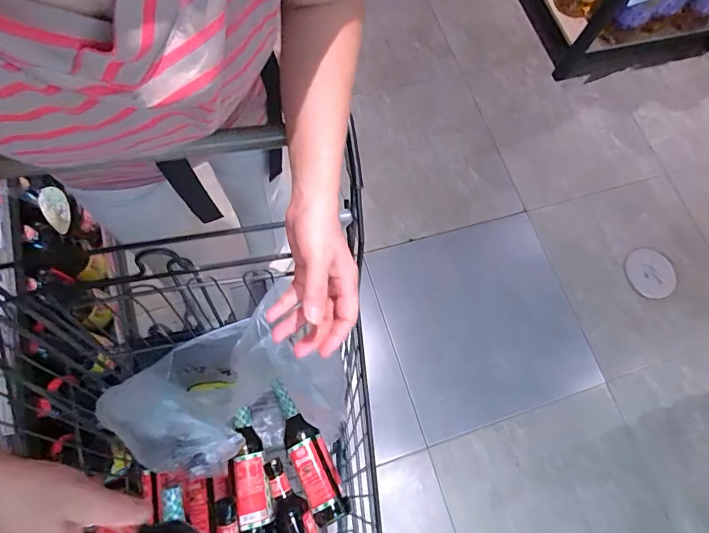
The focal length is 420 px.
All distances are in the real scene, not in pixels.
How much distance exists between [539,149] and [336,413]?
123.9cm

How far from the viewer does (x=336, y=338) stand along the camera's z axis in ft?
1.35

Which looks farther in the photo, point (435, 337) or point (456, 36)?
point (456, 36)

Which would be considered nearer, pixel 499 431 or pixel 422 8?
pixel 499 431

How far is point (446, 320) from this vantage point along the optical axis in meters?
1.28

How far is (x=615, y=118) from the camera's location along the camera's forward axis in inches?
59.15

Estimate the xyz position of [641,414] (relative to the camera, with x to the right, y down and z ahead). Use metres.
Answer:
(0.817, 0.421, 1.203)

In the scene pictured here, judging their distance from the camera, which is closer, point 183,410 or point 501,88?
point 183,410

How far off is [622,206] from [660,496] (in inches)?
34.16

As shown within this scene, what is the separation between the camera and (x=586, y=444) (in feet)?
3.85

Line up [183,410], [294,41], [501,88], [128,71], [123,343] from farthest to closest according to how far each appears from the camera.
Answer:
[501,88] > [123,343] > [183,410] > [294,41] > [128,71]

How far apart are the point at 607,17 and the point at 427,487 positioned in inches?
57.14

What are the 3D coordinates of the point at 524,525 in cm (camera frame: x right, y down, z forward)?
(44.1, 67.2, 109.6)

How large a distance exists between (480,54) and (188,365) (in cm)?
152.2

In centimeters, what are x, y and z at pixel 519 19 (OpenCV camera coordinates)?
(61.8, -92.3, 158.3)

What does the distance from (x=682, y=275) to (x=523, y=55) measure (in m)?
0.93

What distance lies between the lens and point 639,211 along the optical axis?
1.40 m

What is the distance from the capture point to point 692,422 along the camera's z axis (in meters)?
1.19

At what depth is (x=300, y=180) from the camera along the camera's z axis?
40.8 centimetres

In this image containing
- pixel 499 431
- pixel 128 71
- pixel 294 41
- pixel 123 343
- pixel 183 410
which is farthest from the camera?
pixel 499 431

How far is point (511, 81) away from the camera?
5.001 feet

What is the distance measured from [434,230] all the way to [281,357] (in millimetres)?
897

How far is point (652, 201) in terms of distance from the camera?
1416 millimetres
